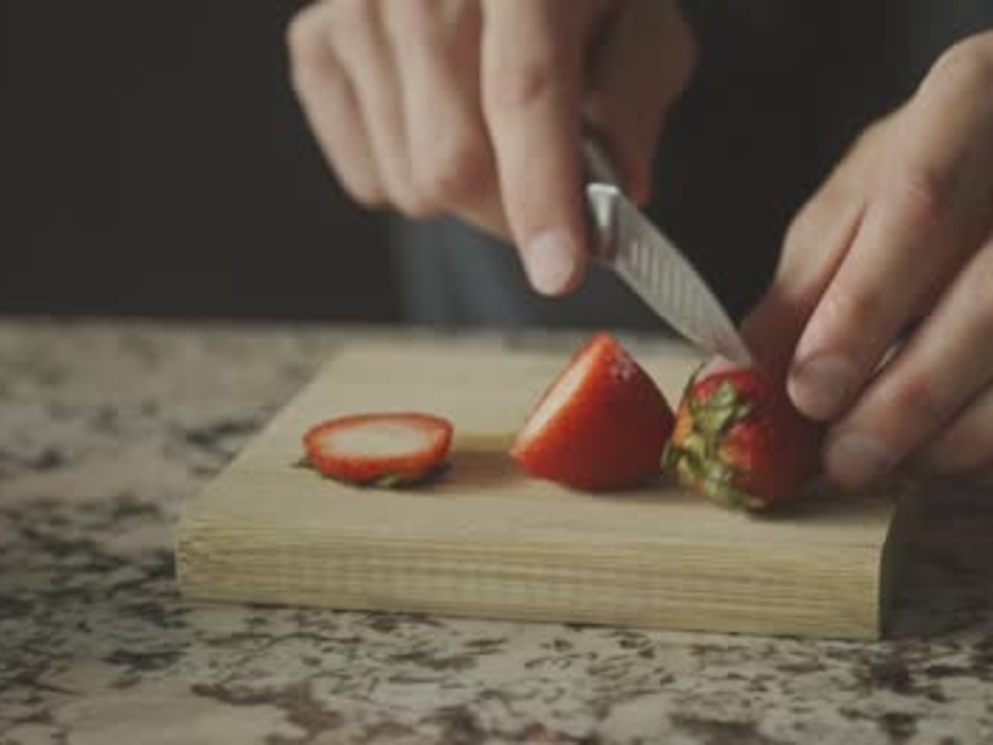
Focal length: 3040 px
Question: Work out how far the red strawberry seen at (596, 424) is from pixel (540, 605).
Answer: 5.4 centimeters.

Question: What's the depth to the red strawberry seen at (596, 424)?
Answer: 79.1 centimeters.

Question: Tell me how far into the scene the whole strawberry seen at (743, 441) sits, measured from the camera.
Answer: 76.8 centimeters.

Question: Let me know the depth of the wooden cutting board seen at (520, 523).
Answer: 77.2 centimeters.

Question: Need depth of the metal knife seen at (655, 263) from the camera.
Answer: 80.7 centimeters.

